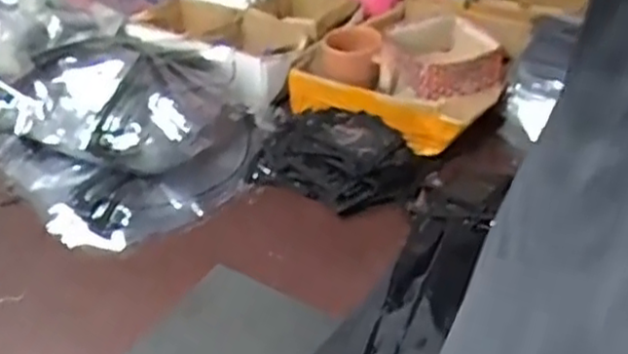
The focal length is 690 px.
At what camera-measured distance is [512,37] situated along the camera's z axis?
1053 mm

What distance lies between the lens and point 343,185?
0.813 metres

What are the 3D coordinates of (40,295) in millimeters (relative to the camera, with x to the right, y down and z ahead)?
(-293, 126, 736)

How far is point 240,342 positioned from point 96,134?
1.056ft

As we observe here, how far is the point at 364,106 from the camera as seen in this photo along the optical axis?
0.886 meters

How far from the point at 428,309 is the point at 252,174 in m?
0.336

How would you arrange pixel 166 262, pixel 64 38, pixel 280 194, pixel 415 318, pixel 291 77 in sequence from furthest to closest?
1. pixel 64 38
2. pixel 291 77
3. pixel 280 194
4. pixel 166 262
5. pixel 415 318

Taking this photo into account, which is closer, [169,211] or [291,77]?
[169,211]

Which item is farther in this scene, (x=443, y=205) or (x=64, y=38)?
(x=64, y=38)

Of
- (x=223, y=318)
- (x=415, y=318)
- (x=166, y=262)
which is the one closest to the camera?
(x=415, y=318)

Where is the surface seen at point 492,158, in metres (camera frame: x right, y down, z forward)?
(0.223, -0.023, 0.867)

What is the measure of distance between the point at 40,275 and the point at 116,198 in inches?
4.65

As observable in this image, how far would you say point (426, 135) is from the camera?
85.9cm

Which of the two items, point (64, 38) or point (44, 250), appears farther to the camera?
point (64, 38)

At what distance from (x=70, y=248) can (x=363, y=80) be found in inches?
18.11

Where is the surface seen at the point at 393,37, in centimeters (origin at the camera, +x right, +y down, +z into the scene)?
(12.2, -21.3, 105.6)

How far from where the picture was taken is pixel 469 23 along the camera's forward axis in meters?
1.085

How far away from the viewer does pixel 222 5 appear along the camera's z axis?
3.786ft

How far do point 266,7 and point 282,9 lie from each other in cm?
4.0

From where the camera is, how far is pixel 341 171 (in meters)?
0.809

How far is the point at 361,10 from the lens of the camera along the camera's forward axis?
1.144m

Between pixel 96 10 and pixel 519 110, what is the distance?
80.3cm

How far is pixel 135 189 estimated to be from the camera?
807mm
